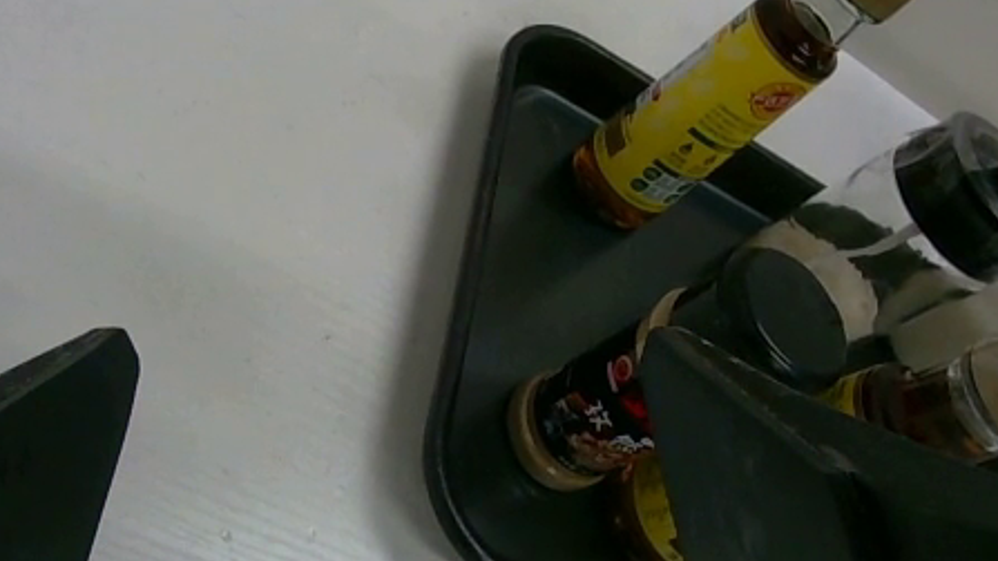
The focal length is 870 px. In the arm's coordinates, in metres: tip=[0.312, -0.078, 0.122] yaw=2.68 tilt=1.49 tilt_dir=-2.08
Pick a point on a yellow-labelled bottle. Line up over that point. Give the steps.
Yellow-labelled bottle: at (773, 54)
Going straight down, the gripper lands at: (184, 520)
Gap right in the image ≈ 0.145 m
Gap up in the image ≈ 0.149 m
Image right, in the arm's axes = (cos(yaw), sin(yaw)) = (cos(2.68), sin(2.68)) = (-0.895, 0.445)
Image up, in the arm's axes = (-sin(yaw), cos(yaw)) = (-0.445, -0.895)
Move = gap right × image right + gap up × image up = 0.145 × (-0.895, 0.445) + 0.149 × (-0.445, -0.895) = (-0.196, -0.069) m
Goal = tip + move = (0.312, -0.078) + (-0.196, -0.069) = (0.116, -0.147) m
Distance to move = √((-0.196)² + (-0.069)²) = 0.208 m
Already lined up (within 0.02 m)? 0.208 ≥ 0.02, so no
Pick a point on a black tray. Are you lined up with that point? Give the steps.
Black tray: at (550, 278)
Going straight down, the gripper lands at: (184, 520)
Gap right in the image ≈ 0.126 m
Gap up in the image ≈ 0.112 m
Image right, in the arm's axes = (cos(yaw), sin(yaw)) = (cos(2.68), sin(2.68)) = (-0.895, 0.445)
Image up, in the arm's axes = (-sin(yaw), cos(yaw)) = (-0.445, -0.895)
Move = gap right × image right + gap up × image up = 0.126 × (-0.895, 0.445) + 0.112 × (-0.445, -0.895) = (-0.163, -0.044) m
Goal = tip + move = (0.312, -0.078) + (-0.163, -0.044) = (0.149, -0.122) m
Distance to move = √((-0.163)² + (-0.044)²) = 0.169 m
Lined up (within 0.02 m)? 0.169 ≥ 0.02, so no
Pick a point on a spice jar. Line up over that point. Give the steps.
Spice jar: at (579, 423)
Going straight down, the gripper lands at: (184, 520)
Gap right in the image ≈ 0.107 m
Gap up in the image ≈ 0.036 m
Image right, in the arm's axes = (cos(yaw), sin(yaw)) = (cos(2.68), sin(2.68)) = (-0.895, 0.445)
Image up, in the arm's axes = (-sin(yaw), cos(yaw)) = (-0.445, -0.895)
Move = gap right × image right + gap up × image up = 0.107 × (-0.895, 0.445) + 0.036 × (-0.445, -0.895) = (-0.112, 0.015) m
Goal = tip + move = (0.312, -0.078) + (-0.112, 0.015) = (0.200, -0.063) m
Distance to move = √((-0.112)² + 0.015²) = 0.113 m
Already lined up (within 0.02 m)? 0.113 ≥ 0.02, so no
